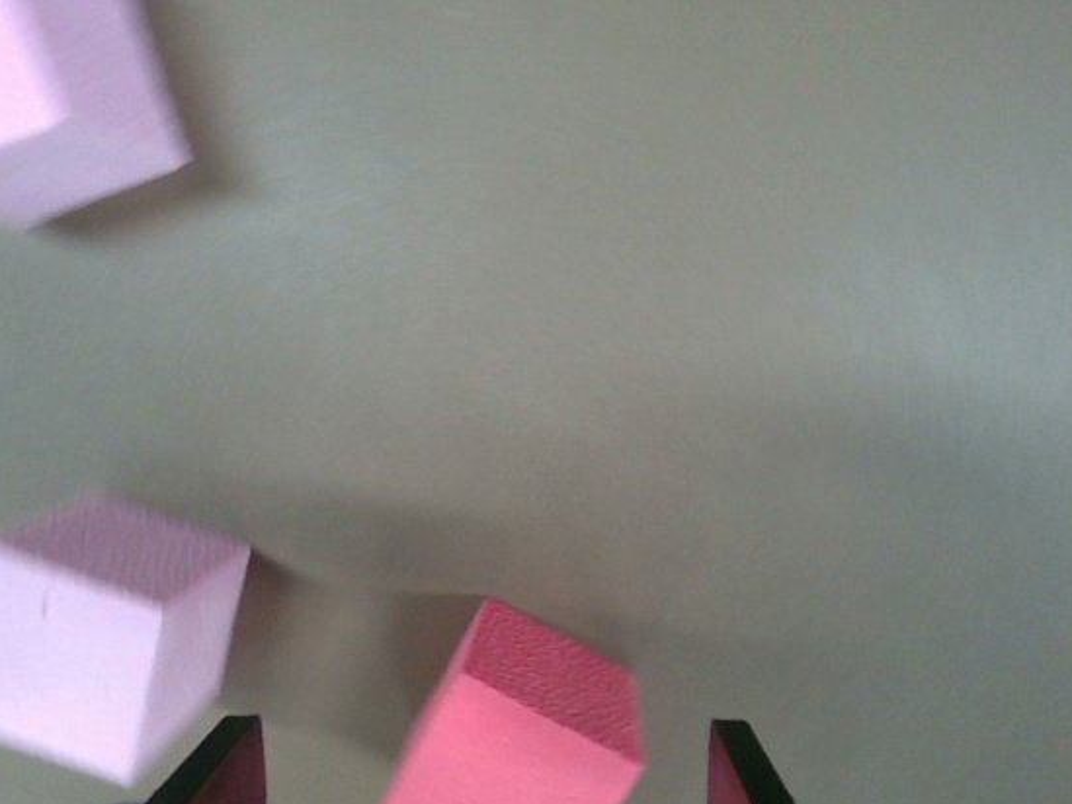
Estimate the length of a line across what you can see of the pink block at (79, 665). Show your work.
Real size ≈ 8.5 cm
Edge pixels: (49, 758), (133, 506)
Apparent size = √((133 - 49)² + (758 - 506)²) = 266 px
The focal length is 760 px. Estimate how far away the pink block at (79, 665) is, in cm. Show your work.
Distance from the camera = focal length · real size / apparent size = 760 · 8.5 / 266 = 24.3 cm
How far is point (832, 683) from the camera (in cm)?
26.9
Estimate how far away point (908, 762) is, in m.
0.274
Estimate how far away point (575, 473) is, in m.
0.260
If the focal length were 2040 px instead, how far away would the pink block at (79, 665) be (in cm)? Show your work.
Distance from the camera = focal length · real size / apparent size = 2040 · 8.5 / 266 = 65.2 cm
